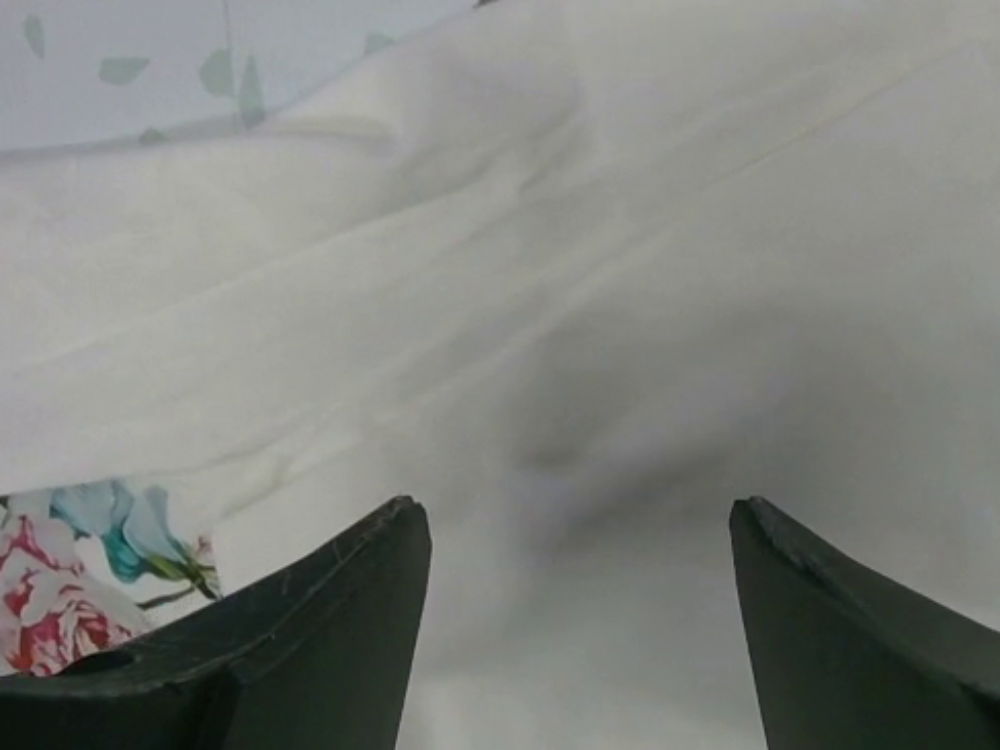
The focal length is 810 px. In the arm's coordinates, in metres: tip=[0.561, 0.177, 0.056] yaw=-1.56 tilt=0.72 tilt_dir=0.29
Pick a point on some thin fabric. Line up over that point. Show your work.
Thin fabric: at (820, 212)
Spot straight below the gripper: (610, 474)
Error right in the image ~ 0.042 m
Error up in the image ~ 0.056 m
Image right, in the arm's axes = (cos(yaw), sin(yaw)) = (cos(-1.56), sin(-1.56)) = (0.011, -1.000)
Image up, in the arm's axes = (-sin(yaw), cos(yaw)) = (1.000, 0.011)
Move = error right * image right + error up * image up = 0.042 * (0.011, -1.000) + 0.056 * (1.000, 0.011) = (0.056, -0.041) m
Goal = tip + move = (0.561, 0.177) + (0.056, -0.041) = (0.617, 0.136) m
Length of the move = sqrt(0.056**2 + (-0.041)**2) = 0.069 m
Lined up to begin with (within 0.02 m)? 0.069 >= 0.02, so no
